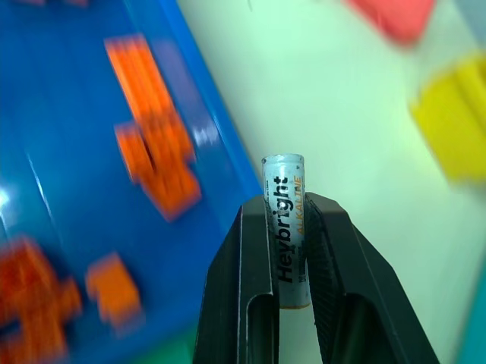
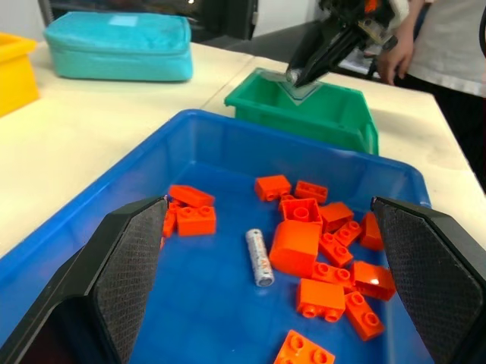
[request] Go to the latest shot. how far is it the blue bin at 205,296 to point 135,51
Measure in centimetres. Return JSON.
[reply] {"result_cm": 40.8}
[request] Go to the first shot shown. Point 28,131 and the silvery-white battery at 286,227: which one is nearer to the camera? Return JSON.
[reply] {"result": "silvery-white battery at 286,227"}
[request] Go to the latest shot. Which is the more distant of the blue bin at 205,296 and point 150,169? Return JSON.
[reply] {"result": "point 150,169"}
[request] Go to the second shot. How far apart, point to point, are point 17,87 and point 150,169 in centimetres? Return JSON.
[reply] {"result_cm": 27.6}
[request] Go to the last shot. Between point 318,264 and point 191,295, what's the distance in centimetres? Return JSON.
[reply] {"result_cm": 9.6}
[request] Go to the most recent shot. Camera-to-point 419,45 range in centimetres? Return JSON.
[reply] {"result_cm": 86.5}
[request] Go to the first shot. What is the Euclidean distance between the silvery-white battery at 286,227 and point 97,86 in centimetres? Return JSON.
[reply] {"result_cm": 19.2}
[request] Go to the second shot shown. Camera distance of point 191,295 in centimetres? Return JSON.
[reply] {"result_cm": 20.8}
